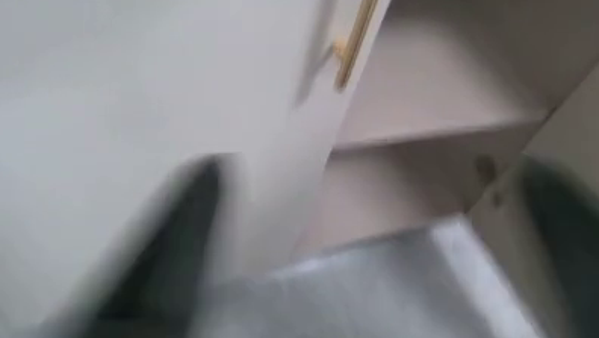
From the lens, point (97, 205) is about 18 inches away.
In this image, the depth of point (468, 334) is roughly 36 inches.
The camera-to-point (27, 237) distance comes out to 18 inches.
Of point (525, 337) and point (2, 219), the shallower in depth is point (2, 219).
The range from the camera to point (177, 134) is 17 inches.
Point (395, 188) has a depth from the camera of 36 inches.
